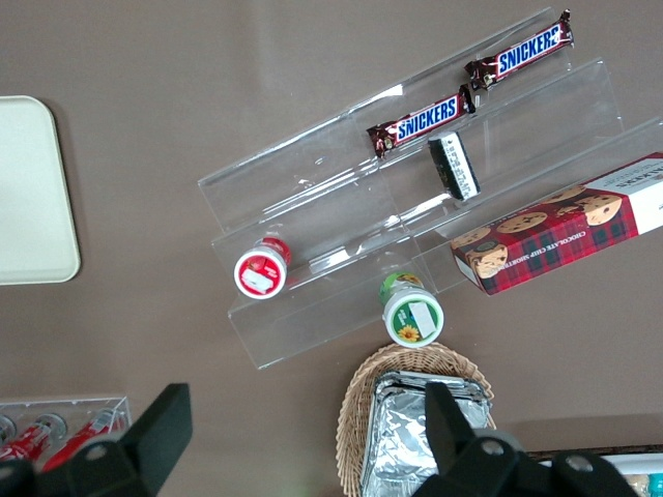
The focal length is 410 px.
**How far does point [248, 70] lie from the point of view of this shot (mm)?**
538 millimeters.

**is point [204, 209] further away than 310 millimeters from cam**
Yes.

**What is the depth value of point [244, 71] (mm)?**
538 millimeters.

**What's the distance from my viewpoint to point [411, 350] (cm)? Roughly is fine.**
60 centimeters.

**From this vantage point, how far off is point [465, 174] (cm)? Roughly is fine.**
42 centimeters.

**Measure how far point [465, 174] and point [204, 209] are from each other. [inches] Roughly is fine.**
14 inches.

